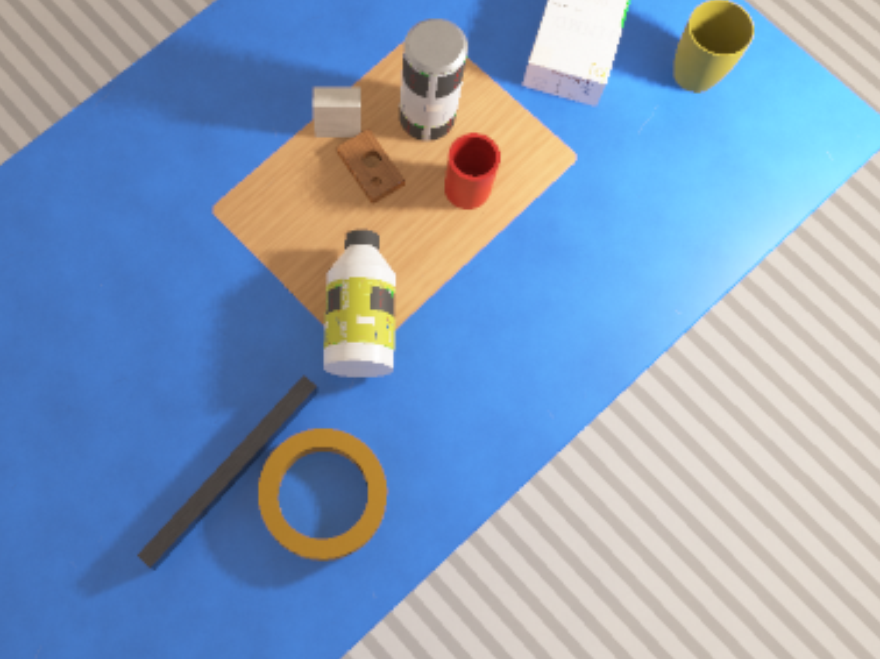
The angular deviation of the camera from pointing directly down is 17 degrees.
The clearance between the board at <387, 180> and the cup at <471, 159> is 36 mm.
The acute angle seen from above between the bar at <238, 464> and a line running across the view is 50 degrees.
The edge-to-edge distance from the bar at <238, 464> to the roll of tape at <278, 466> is 10 mm.
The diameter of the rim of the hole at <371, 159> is 18 mm.
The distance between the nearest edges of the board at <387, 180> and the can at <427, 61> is 29 mm.
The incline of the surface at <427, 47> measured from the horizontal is 1 degree.
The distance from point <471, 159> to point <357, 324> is 199 mm.
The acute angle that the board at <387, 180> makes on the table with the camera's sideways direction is 57 degrees.
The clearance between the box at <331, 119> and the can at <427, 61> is 36 mm.
